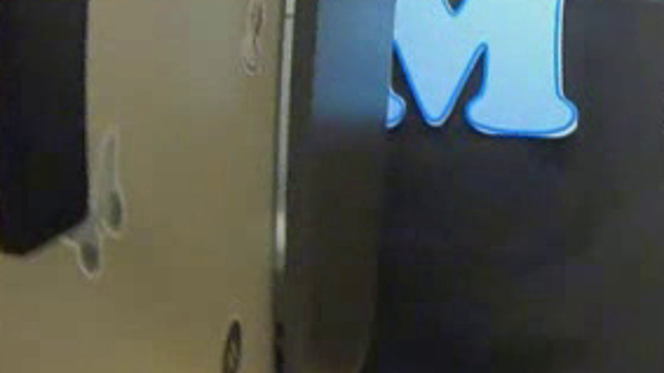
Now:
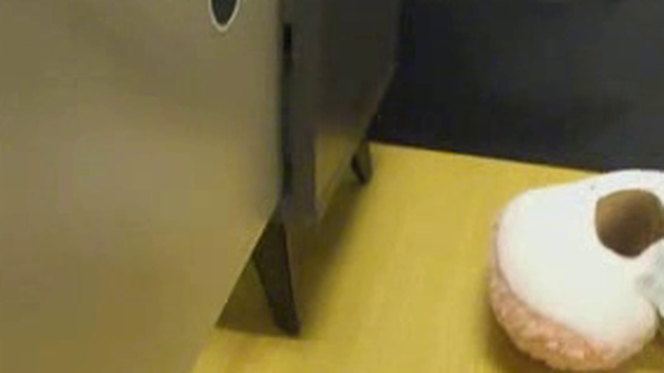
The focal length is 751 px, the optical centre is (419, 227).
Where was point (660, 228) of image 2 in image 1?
out of view
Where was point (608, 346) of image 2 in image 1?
out of view
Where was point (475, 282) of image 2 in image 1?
out of view
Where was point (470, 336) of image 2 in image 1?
out of view
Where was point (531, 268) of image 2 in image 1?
out of view
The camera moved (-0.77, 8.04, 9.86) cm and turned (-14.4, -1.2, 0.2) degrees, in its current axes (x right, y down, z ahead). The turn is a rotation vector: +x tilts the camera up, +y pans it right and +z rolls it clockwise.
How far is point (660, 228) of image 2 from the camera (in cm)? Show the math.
In image 1: out of view, so can't triangulate
Depth ≈ 44.9 cm
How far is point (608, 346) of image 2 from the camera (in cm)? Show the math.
In image 1: out of view, so can't triangulate
Depth ≈ 42.8 cm
